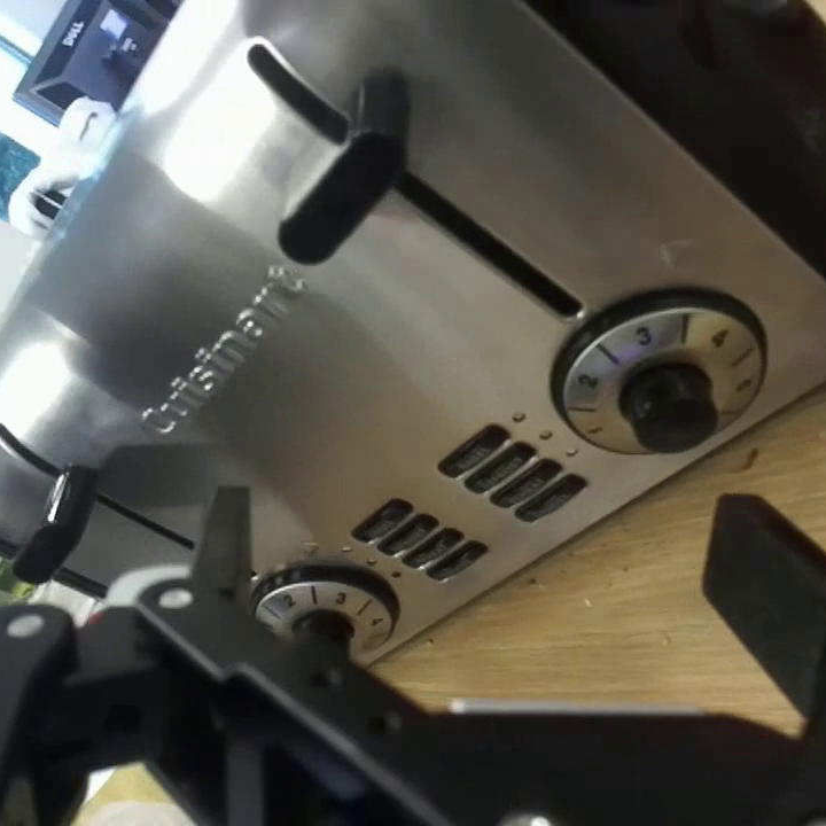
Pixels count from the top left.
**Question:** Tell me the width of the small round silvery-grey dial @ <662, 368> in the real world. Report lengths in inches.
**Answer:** 1.9 inches

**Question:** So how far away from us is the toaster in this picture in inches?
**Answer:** 7.3 inches

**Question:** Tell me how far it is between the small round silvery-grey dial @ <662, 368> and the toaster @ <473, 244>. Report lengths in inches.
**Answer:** 2.1 inches

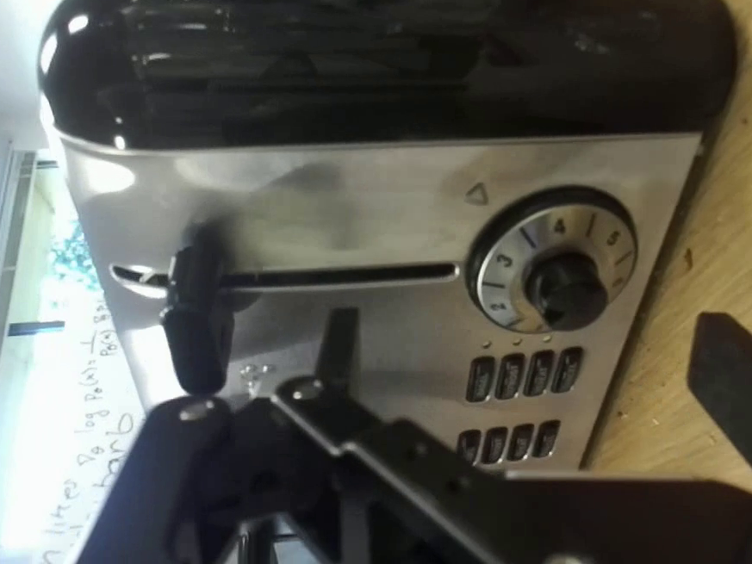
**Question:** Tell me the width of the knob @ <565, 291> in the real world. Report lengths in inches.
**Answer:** 0.7 inches

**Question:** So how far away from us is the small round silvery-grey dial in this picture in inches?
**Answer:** 6.7 inches

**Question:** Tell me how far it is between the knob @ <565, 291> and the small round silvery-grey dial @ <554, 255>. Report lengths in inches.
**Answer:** 0.4 inches

